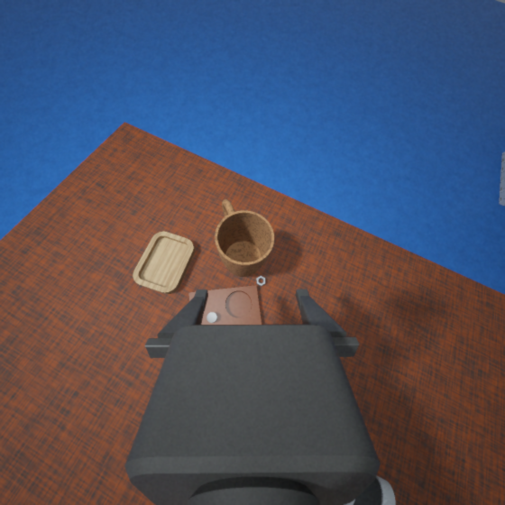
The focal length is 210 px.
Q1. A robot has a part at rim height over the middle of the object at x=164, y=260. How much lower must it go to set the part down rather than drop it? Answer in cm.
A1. 0.8cm.

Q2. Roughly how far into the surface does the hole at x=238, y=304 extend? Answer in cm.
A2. 0.8cm.

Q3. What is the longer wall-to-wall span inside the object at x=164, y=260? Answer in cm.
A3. 7.2cm.

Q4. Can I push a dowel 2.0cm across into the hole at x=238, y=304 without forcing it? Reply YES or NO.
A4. YES.

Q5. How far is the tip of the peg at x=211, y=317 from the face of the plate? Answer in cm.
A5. 0.8cm.

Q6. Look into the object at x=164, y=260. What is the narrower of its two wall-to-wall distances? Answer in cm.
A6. 5.1cm.

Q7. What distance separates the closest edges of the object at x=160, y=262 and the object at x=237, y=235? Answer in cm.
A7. 4.4cm.

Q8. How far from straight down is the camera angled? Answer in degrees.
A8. 20 deg.

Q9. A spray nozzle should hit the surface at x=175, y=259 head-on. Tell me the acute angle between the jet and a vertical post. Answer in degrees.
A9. 0 deg.

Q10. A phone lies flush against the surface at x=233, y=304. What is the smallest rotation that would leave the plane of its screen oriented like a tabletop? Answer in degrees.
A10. 0 deg.

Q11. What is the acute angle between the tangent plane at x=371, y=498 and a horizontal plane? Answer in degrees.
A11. 27 deg.

